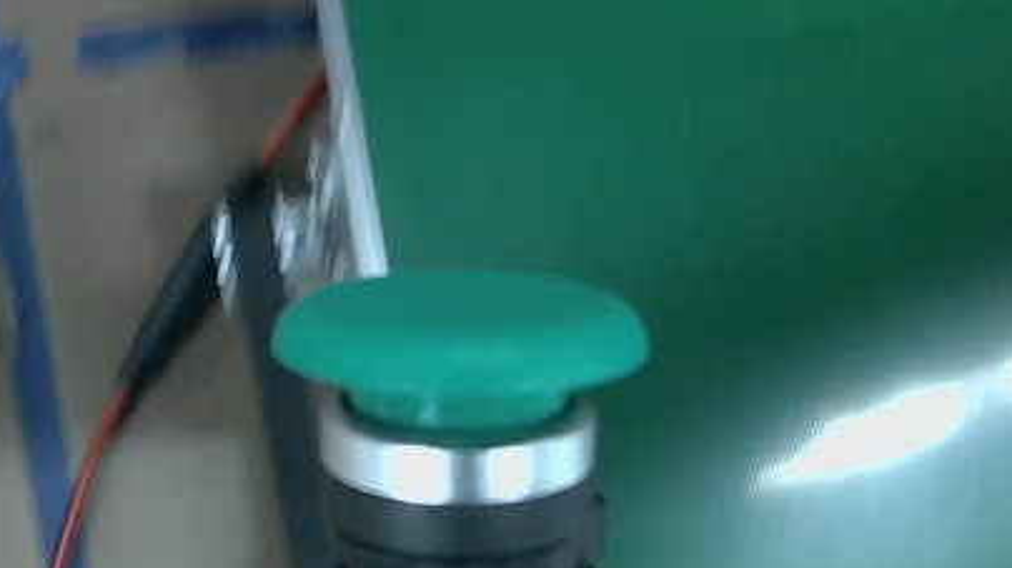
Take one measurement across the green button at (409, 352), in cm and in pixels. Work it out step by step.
Physical span ≈ 4.1 cm
Opposite edges: (276, 352), (647, 352)
Span in pixels = 647 - 276 = 371 px
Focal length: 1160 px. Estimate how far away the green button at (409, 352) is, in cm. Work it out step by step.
Depth = focal length * physical span / span in pixels = 1160 * 4.1 / 371 = 12.8 cm
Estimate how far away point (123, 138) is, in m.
0.272
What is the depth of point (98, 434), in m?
0.275
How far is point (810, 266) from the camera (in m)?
0.220
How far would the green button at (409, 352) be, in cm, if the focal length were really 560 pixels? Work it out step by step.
Depth = focal length * physical span / span in pixels = 560 * 4.1 / 371 = 6.2 cm
